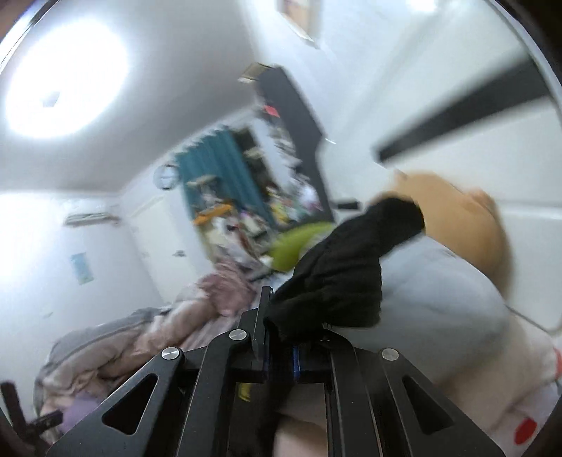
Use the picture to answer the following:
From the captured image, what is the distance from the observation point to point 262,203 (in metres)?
2.999

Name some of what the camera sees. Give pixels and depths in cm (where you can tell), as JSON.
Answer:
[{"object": "headboard", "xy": [457, 141]}, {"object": "pale grey garment", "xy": [439, 299]}, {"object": "black sleeve", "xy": [344, 281], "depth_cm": 8.2}, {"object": "tan plush toy", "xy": [464, 225]}]

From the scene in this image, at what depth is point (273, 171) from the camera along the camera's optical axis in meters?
3.055

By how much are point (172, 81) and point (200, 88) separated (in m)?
0.401

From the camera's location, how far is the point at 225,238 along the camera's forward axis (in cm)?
285.0

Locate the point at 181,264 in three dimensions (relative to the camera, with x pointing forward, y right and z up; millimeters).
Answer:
(3294, -1591, -440)

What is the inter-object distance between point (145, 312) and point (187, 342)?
1.137 ft

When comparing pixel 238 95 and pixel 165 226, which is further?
pixel 165 226

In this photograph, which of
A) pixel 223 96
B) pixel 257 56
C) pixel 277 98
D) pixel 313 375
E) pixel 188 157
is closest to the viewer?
pixel 313 375

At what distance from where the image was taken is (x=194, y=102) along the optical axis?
2.154 meters

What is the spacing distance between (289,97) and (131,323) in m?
1.808

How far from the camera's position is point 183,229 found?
323.5cm

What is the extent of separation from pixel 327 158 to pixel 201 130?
265.5cm

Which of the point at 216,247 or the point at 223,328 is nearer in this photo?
the point at 223,328

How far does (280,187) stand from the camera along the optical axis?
10.107 ft

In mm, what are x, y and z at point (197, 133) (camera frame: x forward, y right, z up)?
(2930, -1265, 1633)

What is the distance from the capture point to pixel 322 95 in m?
0.984

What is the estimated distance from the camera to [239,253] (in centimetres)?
209.6
